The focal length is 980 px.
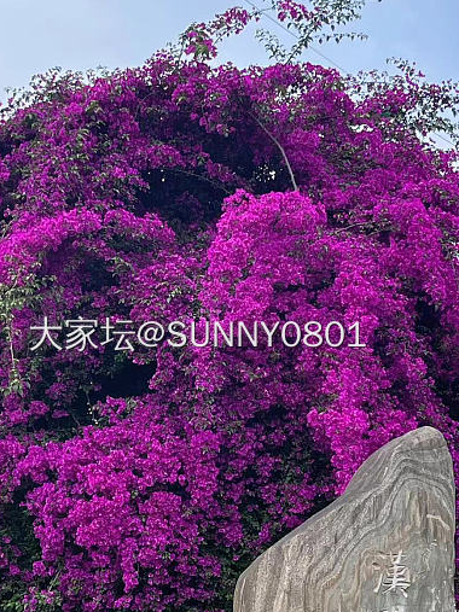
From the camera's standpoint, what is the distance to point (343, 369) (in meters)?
6.55

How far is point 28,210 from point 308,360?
2.42 metres

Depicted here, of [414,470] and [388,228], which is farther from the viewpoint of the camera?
[388,228]

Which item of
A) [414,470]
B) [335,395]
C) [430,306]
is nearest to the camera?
[414,470]

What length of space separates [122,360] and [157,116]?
224cm

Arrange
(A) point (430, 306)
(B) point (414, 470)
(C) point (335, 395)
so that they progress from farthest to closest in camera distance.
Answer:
(A) point (430, 306) > (C) point (335, 395) > (B) point (414, 470)

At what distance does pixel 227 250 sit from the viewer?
6778 mm

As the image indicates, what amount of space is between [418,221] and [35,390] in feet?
10.3

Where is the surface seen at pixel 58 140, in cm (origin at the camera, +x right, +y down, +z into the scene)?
(-138, -133, 791)

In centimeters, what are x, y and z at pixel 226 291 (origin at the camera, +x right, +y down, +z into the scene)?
(-2, -10, 672)

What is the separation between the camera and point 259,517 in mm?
7161

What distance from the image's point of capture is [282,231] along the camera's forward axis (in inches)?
272

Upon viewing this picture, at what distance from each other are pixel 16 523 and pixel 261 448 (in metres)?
1.86

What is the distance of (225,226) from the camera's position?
22.6 ft

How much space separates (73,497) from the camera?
21.5 feet

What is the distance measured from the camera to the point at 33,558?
22.5 ft

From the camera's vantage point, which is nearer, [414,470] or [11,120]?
[414,470]

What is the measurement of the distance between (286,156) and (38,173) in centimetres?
211

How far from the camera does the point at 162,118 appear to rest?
8.35 metres

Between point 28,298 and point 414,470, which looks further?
point 28,298

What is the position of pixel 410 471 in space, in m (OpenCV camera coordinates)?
(0.86, 0.79, 4.69)

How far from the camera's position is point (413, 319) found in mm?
7321

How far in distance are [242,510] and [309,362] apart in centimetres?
126
